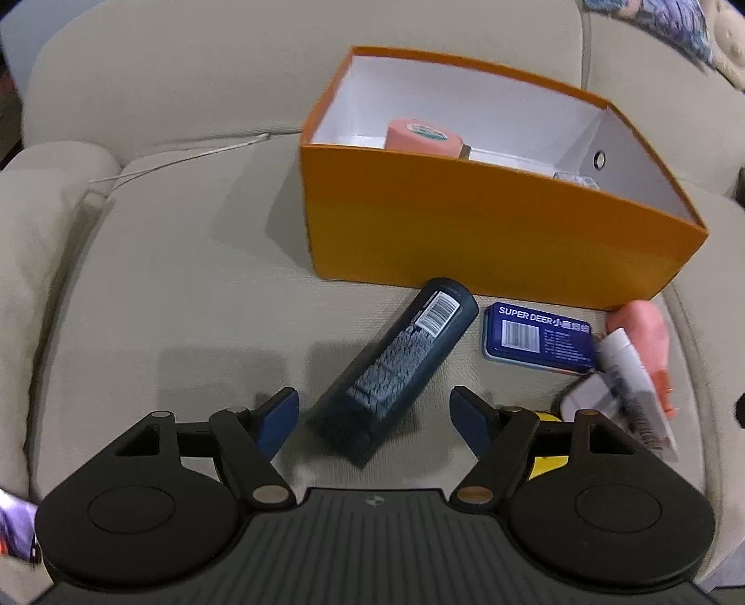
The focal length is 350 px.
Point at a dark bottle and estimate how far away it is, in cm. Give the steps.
Location: (396, 368)
Opposite edges: (375, 348), (424, 389)
Size in pixels = sqrt((424 - 375)^2 + (389 - 348)^2) = 64 px
Actual size ≈ 3.8 cm
Distance = focal length * actual size / size in pixels = 350 * 3.8 / 64 = 20.8 cm
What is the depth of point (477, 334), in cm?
24.2
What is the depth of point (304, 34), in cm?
32.7
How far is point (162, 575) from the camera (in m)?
0.03
